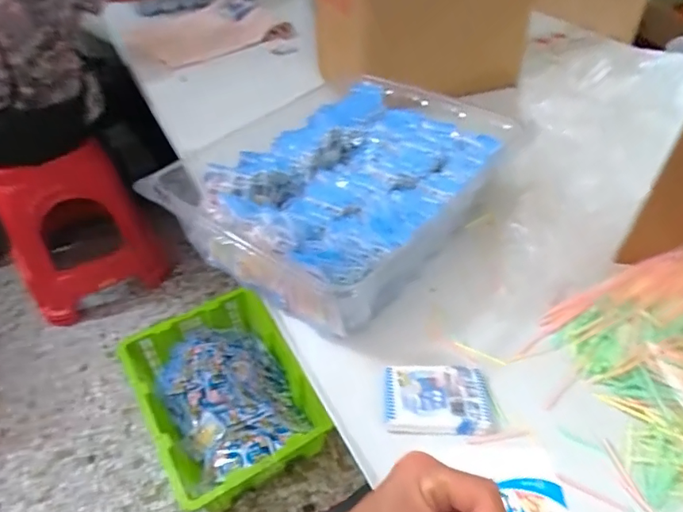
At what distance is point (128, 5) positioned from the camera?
1.038 metres

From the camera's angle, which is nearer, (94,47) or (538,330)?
(538,330)

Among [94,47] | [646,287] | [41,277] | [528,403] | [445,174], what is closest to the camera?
[528,403]

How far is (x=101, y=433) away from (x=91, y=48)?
0.850m

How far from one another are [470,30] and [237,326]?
2.966ft

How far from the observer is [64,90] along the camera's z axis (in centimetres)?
112.9

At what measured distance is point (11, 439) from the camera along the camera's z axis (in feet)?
3.888

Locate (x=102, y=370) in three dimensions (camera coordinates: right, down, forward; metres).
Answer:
(-0.618, 0.298, 1.313)

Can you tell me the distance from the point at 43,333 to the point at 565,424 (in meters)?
1.332

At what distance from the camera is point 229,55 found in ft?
3.619

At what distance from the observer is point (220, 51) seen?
1.085m

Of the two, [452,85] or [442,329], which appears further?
[452,85]

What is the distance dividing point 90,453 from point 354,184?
93.2 cm

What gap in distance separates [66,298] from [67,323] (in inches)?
3.05

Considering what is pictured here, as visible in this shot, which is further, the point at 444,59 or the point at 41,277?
the point at 41,277

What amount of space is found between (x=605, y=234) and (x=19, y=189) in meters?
1.186

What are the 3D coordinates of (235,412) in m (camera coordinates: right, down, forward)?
(-0.239, 0.354, 1.135)

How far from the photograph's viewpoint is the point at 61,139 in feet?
3.503

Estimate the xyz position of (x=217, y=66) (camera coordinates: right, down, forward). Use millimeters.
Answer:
(-272, -419, 1110)

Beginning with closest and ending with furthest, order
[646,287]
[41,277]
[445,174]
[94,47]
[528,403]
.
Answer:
[528,403]
[646,287]
[445,174]
[94,47]
[41,277]

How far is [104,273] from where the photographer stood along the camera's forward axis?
55.63 inches

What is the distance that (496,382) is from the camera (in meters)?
0.555

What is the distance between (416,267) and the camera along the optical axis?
68.2 cm
